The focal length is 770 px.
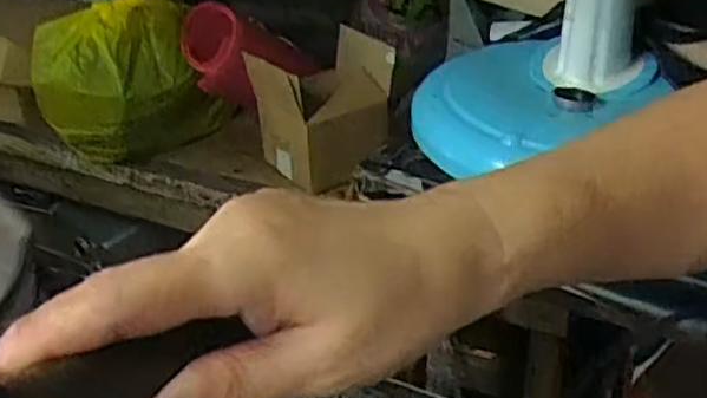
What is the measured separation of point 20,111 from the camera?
1.219 metres

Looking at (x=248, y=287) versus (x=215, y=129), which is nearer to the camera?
(x=248, y=287)

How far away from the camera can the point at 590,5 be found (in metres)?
0.681

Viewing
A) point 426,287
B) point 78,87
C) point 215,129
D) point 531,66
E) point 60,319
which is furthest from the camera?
point 215,129

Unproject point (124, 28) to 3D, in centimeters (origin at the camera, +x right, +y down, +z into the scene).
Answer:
(-31.7, -23.5, 107.3)

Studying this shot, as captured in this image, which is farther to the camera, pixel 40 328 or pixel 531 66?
pixel 531 66

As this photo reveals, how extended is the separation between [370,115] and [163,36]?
0.355 meters

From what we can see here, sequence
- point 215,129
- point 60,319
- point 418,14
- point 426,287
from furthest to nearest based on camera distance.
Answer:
point 418,14, point 215,129, point 426,287, point 60,319

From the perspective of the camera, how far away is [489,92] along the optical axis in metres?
0.746

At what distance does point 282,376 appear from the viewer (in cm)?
21.8

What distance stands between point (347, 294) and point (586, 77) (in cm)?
60.5

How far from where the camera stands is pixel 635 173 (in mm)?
283

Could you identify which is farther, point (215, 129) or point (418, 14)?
point (418, 14)

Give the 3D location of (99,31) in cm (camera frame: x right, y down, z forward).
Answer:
(-34.8, -23.0, 106.6)

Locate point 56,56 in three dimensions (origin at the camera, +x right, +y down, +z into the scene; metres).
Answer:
(-0.399, -0.191, 1.041)

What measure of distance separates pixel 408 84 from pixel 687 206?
4.238 feet

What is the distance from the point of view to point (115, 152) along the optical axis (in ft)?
3.724

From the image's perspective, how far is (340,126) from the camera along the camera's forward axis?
1032mm

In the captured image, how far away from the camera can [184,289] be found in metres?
0.210

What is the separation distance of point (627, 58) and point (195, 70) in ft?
2.024

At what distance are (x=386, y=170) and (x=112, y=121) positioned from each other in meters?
0.523

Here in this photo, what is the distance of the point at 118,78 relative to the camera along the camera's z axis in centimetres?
106.0

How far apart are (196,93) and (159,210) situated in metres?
0.185
